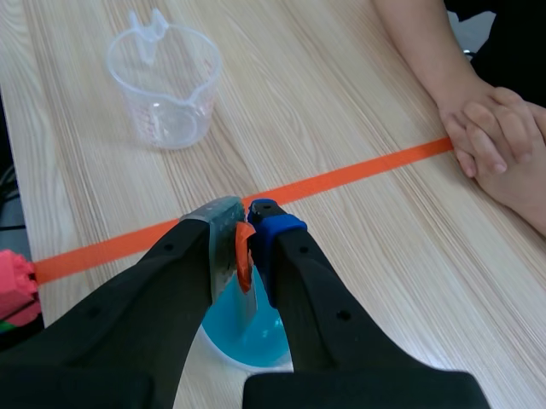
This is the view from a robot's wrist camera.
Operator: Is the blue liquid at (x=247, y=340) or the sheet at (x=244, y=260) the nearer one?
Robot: The sheet.
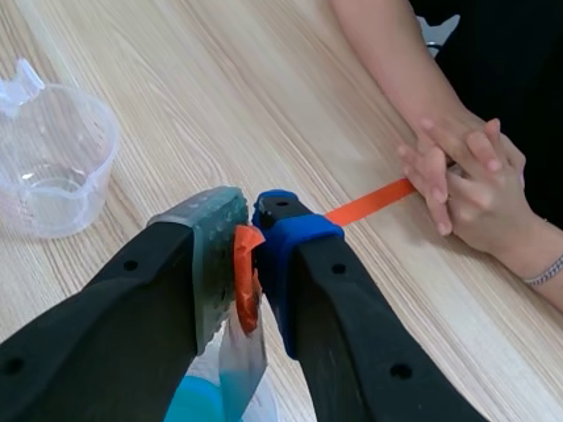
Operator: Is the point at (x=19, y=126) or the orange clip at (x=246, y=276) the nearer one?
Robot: The orange clip at (x=246, y=276).
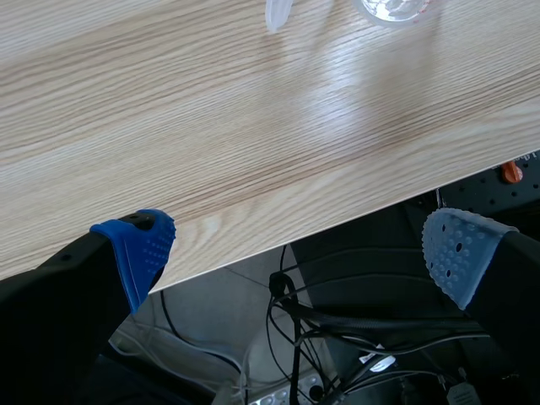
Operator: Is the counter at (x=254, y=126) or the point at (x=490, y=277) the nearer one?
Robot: The point at (x=490, y=277).
